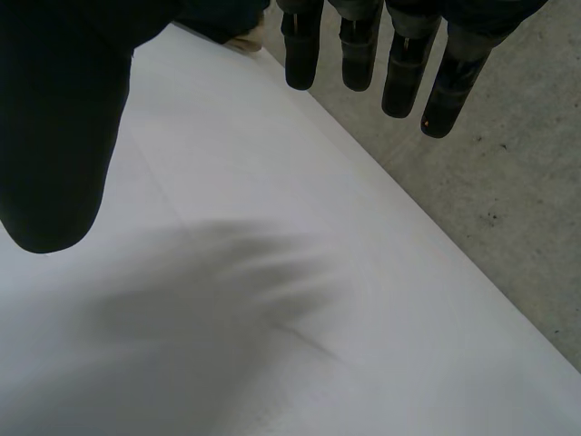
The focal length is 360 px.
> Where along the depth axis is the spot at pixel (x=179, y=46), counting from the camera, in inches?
About 18.4 in from the camera.
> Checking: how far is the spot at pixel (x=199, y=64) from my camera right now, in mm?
The spot at pixel (x=199, y=64) sits about 459 mm away.
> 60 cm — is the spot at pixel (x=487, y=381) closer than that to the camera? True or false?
true
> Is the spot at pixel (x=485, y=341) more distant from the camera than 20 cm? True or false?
true
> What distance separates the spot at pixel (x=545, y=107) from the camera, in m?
The spot at pixel (x=545, y=107) sits about 0.551 m away.
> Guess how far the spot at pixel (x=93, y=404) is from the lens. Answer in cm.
Depth: 12.3 cm.
